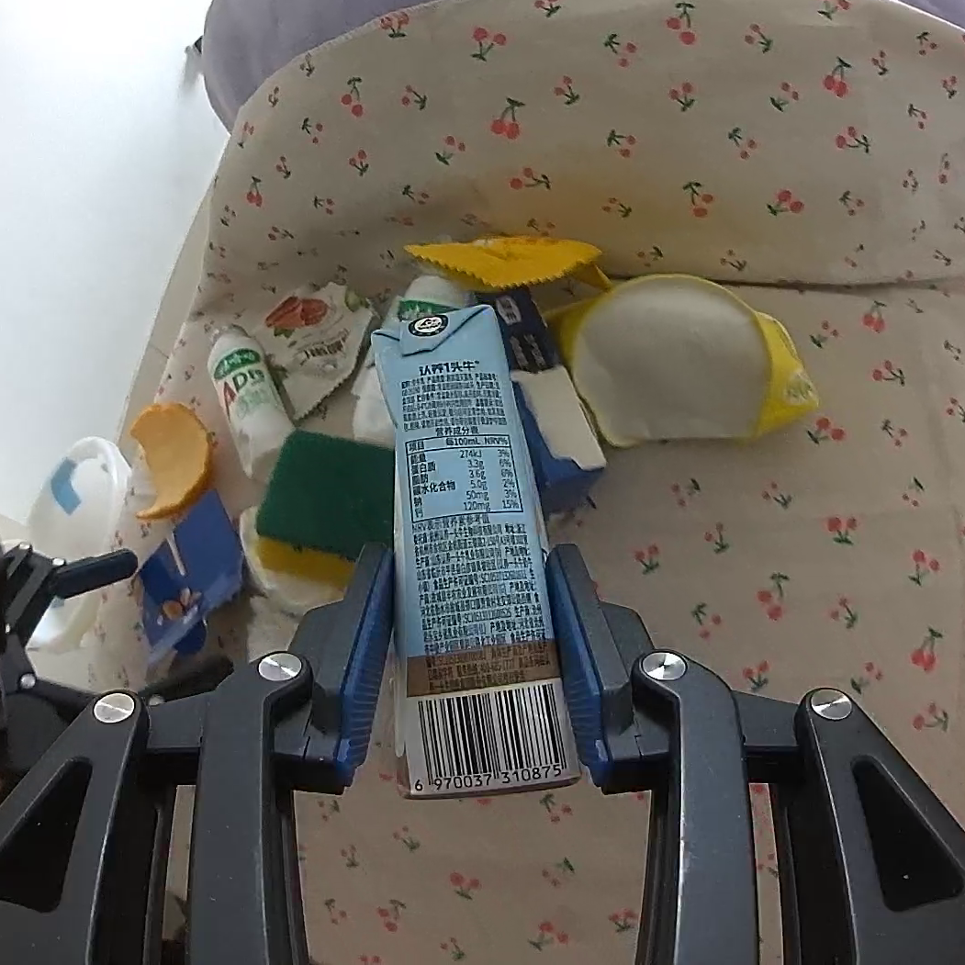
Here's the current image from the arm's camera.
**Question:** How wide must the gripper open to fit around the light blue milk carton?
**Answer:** 0.03 m

